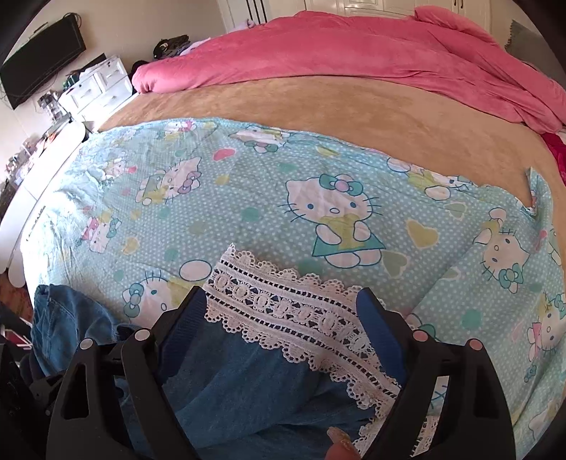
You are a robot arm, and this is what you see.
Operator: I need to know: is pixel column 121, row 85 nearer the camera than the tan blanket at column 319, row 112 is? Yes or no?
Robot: no
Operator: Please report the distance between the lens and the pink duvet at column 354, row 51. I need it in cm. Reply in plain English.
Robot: The distance between the lens and the pink duvet at column 354, row 51 is 38.2 cm.
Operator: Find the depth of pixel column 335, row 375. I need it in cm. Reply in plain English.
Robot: The depth of pixel column 335, row 375 is 12.5 cm.
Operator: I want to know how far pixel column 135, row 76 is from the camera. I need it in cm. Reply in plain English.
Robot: The picture puts pixel column 135, row 76 at a depth of 61.5 cm.
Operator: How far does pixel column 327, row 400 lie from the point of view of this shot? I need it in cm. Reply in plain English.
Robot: In this image, the depth of pixel column 327, row 400 is roughly 11.5 cm.
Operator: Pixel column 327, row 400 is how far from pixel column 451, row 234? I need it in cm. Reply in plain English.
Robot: The straight-line distance between pixel column 451, row 234 and pixel column 327, row 400 is 19.1 cm.
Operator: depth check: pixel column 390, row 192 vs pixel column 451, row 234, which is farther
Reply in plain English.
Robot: From the camera's viewpoint, the farther of pixel column 390, row 192 and pixel column 451, row 234 is pixel column 390, row 192.
